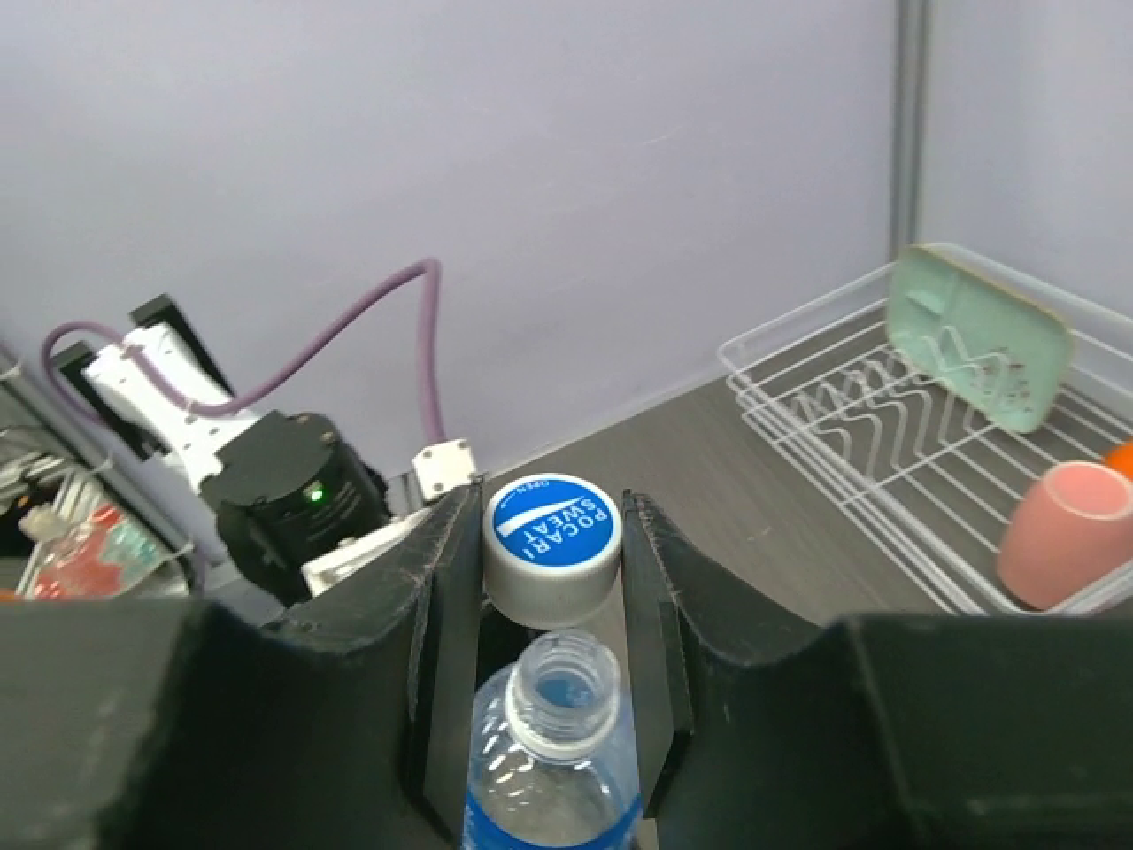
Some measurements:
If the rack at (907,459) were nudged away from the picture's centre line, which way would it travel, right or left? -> right
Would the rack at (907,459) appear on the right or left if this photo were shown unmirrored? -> right
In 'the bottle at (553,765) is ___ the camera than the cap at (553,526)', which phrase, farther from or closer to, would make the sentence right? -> farther from
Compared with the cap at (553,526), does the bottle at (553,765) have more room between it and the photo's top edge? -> yes
